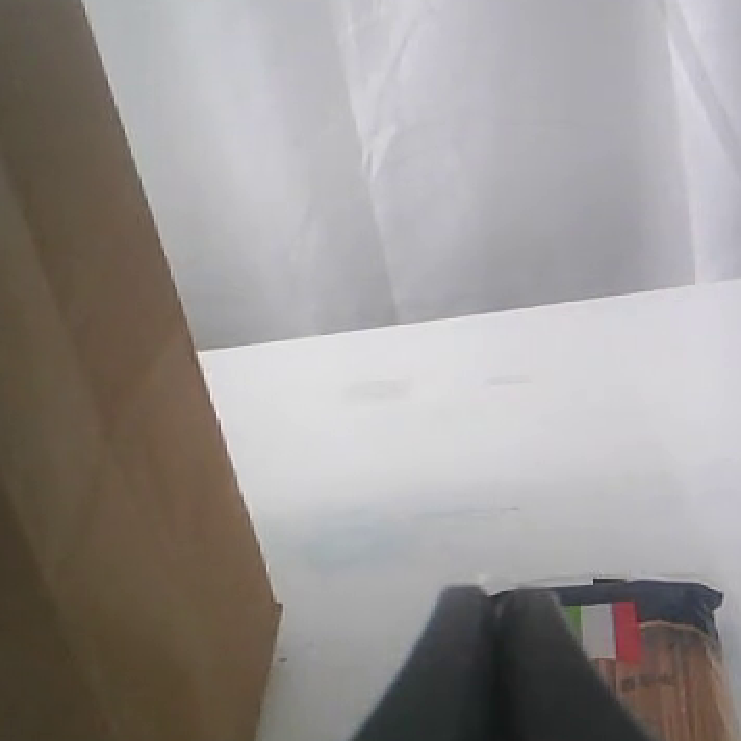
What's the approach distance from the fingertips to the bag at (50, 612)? 10.8 centimeters in the pointing direction.
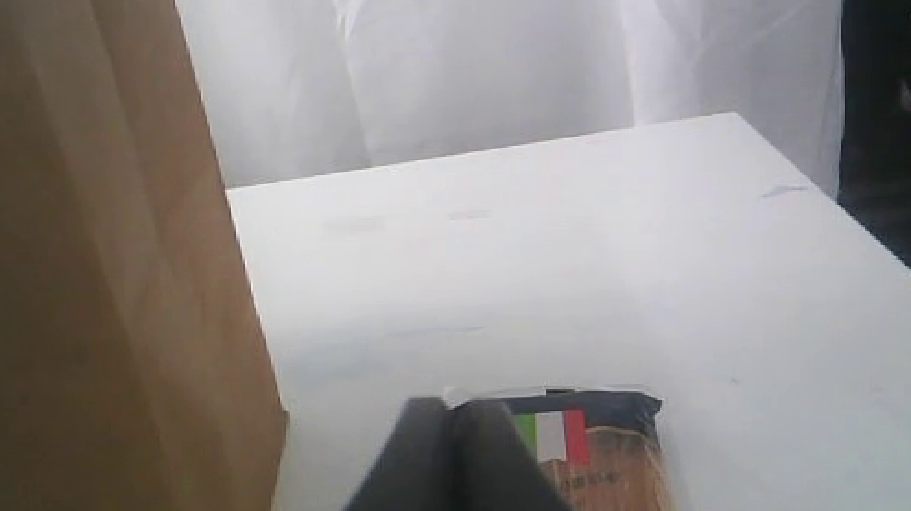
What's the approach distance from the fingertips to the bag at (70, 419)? 12.8 centimeters in the pointing direction.
